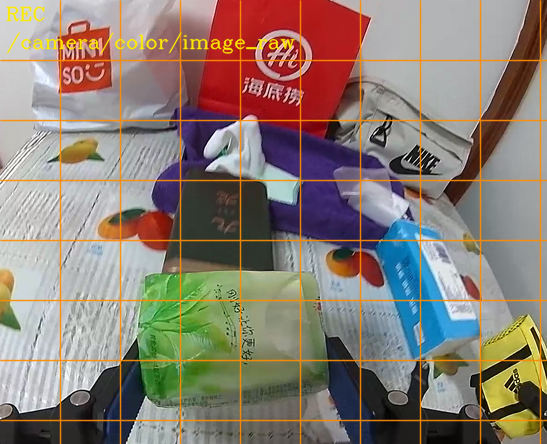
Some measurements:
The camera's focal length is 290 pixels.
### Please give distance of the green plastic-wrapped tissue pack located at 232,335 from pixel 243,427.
4.9 in.

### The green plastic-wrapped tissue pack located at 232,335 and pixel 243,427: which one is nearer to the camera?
The green plastic-wrapped tissue pack located at 232,335.

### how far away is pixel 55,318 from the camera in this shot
6.6 in.

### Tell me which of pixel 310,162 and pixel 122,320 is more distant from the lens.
Pixel 310,162.

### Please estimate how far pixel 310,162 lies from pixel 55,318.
16.3 in.

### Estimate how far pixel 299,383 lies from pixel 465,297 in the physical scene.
11.2 in.

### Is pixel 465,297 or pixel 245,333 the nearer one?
Pixel 245,333.

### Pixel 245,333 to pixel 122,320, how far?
5.8 in.

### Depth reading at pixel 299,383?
3.7 in.

